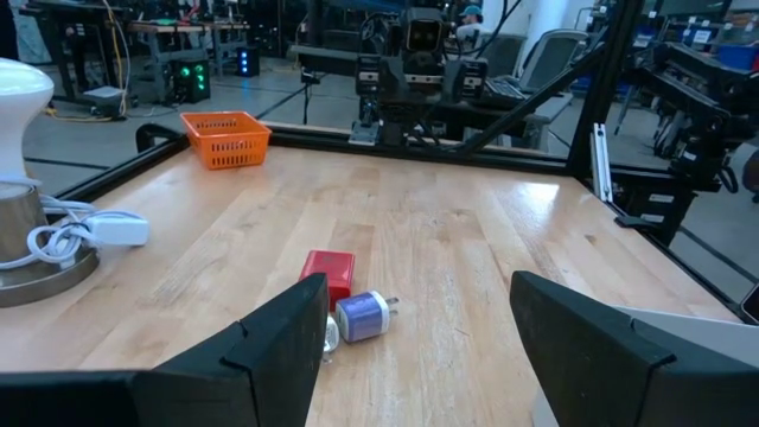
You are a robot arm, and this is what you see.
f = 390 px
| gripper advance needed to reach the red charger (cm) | 22 |
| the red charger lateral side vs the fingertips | left |
